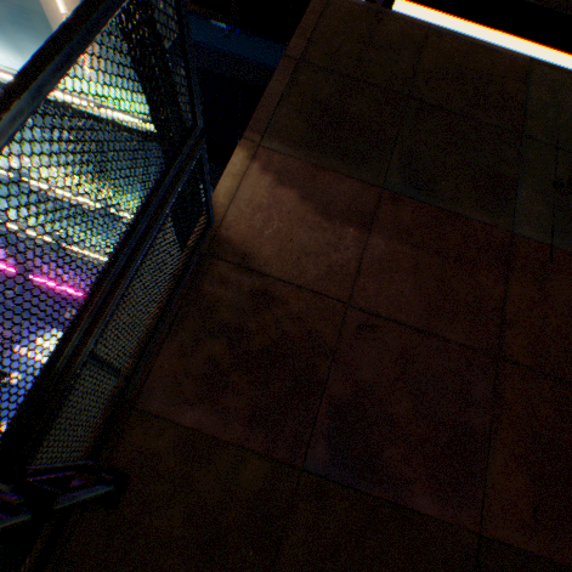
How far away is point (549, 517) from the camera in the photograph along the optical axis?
3.26 m

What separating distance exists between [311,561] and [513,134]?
5.22 meters

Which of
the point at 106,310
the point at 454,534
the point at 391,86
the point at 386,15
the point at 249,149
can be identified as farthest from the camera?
the point at 386,15

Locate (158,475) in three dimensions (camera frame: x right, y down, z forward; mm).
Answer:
(-1003, 1486, 3091)

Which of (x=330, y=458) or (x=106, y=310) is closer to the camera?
(x=106, y=310)

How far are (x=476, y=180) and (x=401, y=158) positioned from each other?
927 mm

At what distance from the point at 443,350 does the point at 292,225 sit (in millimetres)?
1947

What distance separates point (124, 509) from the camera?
9.79 ft

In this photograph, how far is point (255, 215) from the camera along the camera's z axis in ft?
13.3

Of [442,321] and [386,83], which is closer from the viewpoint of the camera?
[442,321]

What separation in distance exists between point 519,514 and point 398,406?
127cm

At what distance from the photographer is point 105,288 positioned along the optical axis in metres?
2.16

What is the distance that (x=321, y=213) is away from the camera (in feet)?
13.6

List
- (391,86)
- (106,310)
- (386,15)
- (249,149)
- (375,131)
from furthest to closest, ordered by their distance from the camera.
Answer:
(386,15)
(391,86)
(375,131)
(249,149)
(106,310)

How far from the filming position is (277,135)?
14.7 feet

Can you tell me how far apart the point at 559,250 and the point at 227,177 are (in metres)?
3.76

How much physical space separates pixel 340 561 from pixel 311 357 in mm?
1569

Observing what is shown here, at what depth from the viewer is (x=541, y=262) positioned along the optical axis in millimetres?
4209

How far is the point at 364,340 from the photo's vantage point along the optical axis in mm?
3674

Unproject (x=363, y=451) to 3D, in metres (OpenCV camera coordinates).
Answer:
(0.66, 1.40, 3.31)

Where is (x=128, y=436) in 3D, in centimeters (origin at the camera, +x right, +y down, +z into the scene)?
(-127, 121, 317)

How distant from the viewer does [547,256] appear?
4246 mm
